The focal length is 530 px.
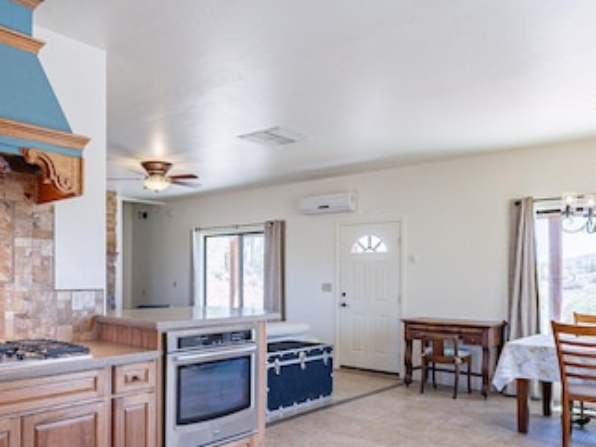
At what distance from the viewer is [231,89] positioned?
13.6ft

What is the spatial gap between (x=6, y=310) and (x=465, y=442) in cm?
359

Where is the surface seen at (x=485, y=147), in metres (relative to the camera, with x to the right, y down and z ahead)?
(2.00, -0.79, 6.19)

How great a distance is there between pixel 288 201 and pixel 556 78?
4.61 metres

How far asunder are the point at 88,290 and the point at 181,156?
3.34m

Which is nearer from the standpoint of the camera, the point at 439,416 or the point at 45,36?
the point at 45,36

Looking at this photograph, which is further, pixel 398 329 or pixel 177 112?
pixel 398 329

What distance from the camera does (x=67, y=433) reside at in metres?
2.30

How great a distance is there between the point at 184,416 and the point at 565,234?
188 inches

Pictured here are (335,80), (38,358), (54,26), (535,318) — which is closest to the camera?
(38,358)

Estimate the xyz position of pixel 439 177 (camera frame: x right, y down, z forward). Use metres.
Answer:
(1.69, -0.53, 6.87)

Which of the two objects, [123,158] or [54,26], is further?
[123,158]

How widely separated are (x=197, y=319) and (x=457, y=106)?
295cm

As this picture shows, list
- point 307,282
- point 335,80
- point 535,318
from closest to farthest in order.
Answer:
point 335,80, point 535,318, point 307,282

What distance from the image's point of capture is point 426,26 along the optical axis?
3270 mm

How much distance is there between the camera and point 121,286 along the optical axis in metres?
9.47

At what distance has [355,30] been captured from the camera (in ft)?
10.8

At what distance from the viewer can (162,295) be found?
9793 mm

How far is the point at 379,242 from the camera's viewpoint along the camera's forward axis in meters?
7.30

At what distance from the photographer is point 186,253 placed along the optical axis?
9.39 meters

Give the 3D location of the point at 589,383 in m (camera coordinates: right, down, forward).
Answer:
(2.21, 1.25, 4.27)

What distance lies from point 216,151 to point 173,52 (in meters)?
2.58

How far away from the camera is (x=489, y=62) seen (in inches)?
150
